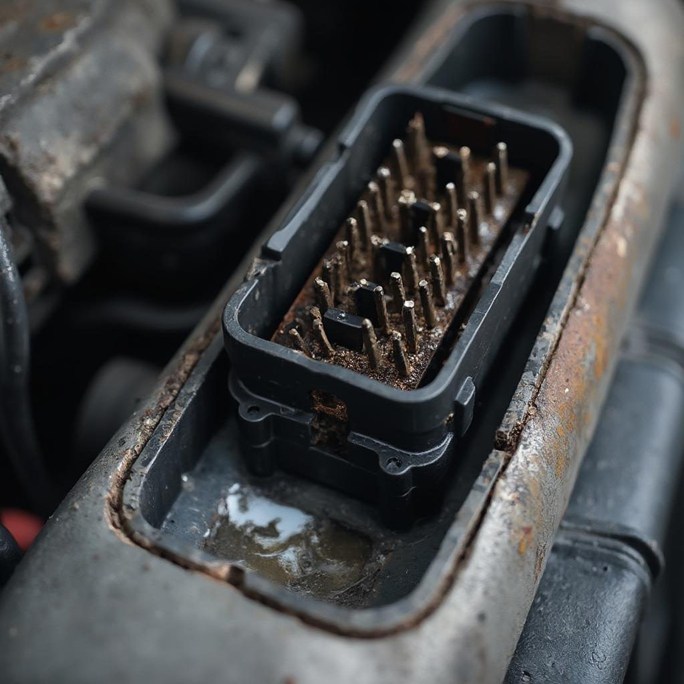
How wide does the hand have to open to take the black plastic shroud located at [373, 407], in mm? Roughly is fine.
37 millimeters
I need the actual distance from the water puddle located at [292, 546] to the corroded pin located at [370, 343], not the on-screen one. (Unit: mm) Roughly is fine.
33 millimeters
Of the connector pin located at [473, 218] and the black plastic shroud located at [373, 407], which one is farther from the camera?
the connector pin
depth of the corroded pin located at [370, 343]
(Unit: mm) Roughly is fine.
205 millimeters
